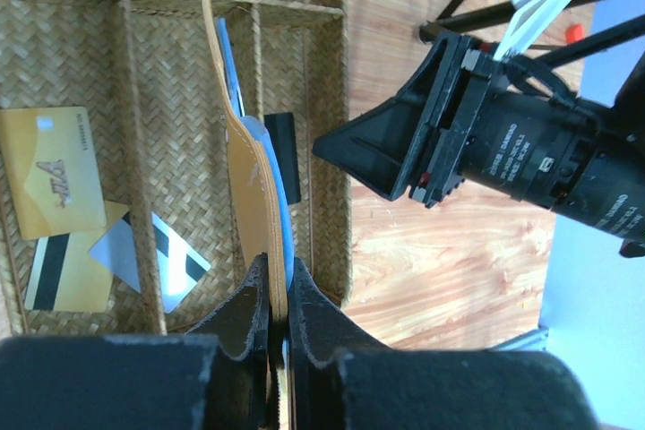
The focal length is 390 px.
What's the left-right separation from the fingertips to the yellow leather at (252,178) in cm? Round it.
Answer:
Left 1cm.
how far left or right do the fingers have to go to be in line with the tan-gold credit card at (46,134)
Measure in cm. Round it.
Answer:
Left 16cm.
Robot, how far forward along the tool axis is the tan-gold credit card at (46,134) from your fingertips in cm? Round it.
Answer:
12cm.
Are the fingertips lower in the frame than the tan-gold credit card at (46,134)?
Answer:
Yes.
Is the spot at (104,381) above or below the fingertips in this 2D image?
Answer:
Below.
